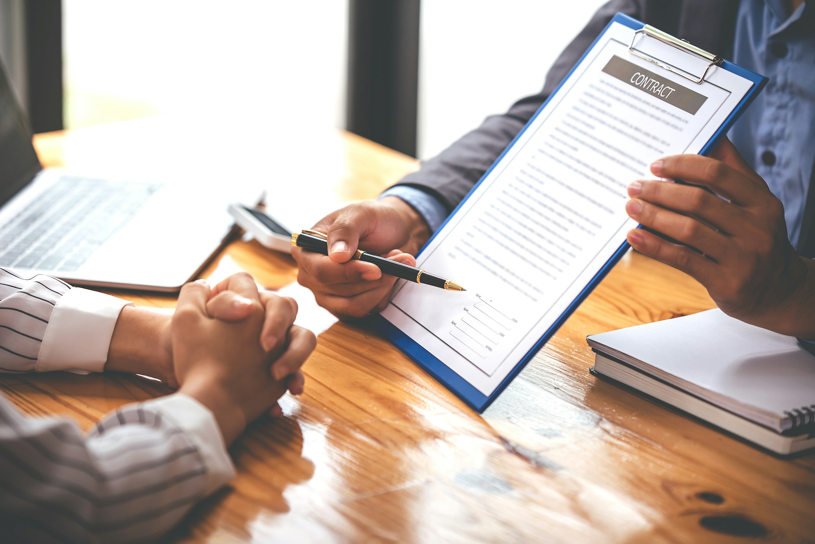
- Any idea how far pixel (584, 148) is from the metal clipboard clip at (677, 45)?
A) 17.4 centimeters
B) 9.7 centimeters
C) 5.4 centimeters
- B) 9.7 centimeters
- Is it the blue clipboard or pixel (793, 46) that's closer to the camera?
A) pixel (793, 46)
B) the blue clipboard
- B) the blue clipboard
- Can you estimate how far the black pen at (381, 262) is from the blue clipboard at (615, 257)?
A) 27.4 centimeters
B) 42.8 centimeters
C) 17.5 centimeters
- C) 17.5 centimeters
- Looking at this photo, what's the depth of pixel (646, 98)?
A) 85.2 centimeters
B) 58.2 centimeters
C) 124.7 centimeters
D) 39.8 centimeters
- B) 58.2 centimeters
